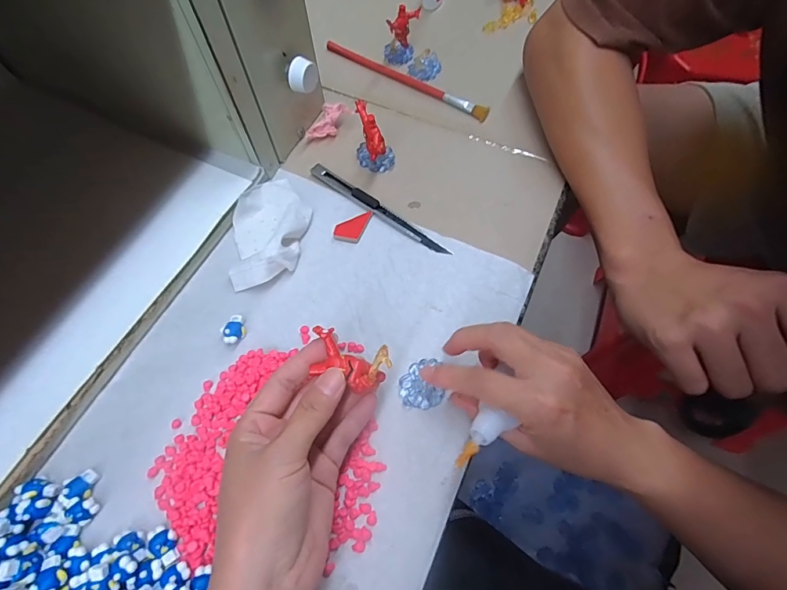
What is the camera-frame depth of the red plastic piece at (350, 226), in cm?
35.0
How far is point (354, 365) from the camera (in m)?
0.233
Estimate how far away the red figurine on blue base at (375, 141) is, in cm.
36.7
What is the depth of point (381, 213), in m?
0.353
